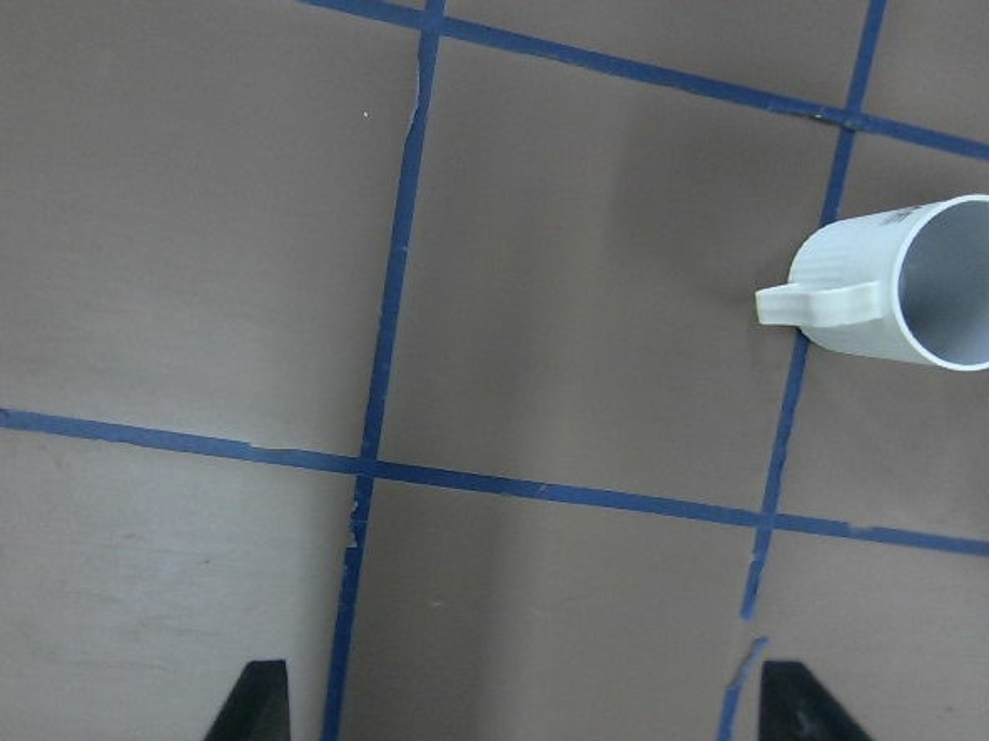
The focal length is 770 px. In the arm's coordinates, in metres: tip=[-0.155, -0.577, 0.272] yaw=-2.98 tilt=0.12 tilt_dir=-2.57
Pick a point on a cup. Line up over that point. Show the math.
Cup: pixel (891, 284)
Where the gripper would land: (432, 473)
Error right in the image ≈ 0.206 m
Error up in the image ≈ 0.095 m
Image right, in the arm's axes = (cos(yaw), sin(yaw)) = (cos(-2.98), sin(-2.98)) = (-0.987, -0.161)
Image up, in the arm's axes = (-sin(yaw), cos(yaw)) = (0.161, -0.987)
Move = error right × image right + error up × image up = 0.206 × (-0.987, -0.161) + 0.095 × (0.161, -0.987) = (-0.188, -0.127) m
New position = tip + move = (-0.155, -0.577) + (-0.188, -0.127) = (-0.343, -0.704) m
Distance to move = √((-0.188)² + (-0.127)²) = 0.227 m
Lined up before the move (within 0.02 m)? 0.227 ≥ 0.02, so no
